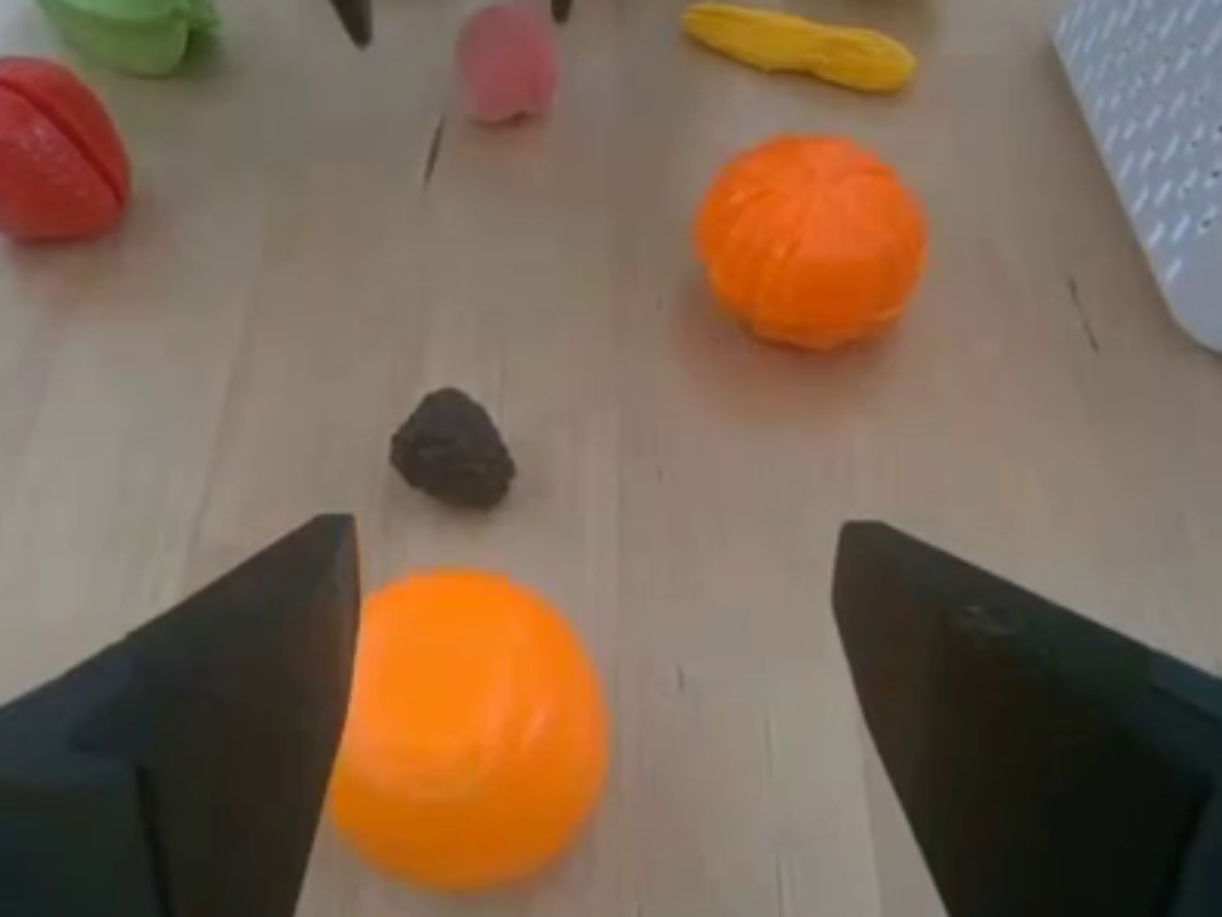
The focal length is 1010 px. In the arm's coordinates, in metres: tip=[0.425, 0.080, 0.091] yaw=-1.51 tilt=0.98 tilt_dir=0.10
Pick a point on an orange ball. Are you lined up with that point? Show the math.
Orange ball: pixel (478, 727)
Where the gripper would land if it went straight down: (597, 752)
Error right in the image ≈ -0.018 m
Error up in the image ≈ 0.001 m
Image right, in the arm's axes = (cos(yaw), sin(yaw)) = (cos(-1.51), sin(-1.51)) = (0.061, -0.998)
Image up, in the arm's axes = (-sin(yaw), cos(yaw)) = (0.998, 0.061)
Move = error right * image right + error up * image up = -0.018 * (0.061, -0.998) + 0.001 * (0.998, 0.061) = (0.000, 0.018) m
New position = tip + move = (0.425, 0.080) + (0.000, 0.018) = (0.425, 0.098) m
Distance to move = sqrt(0.000^2 + 0.018^2) = 0.018 m
Lined up (within 0.02 m)? 0.018 < 0.02, so yes
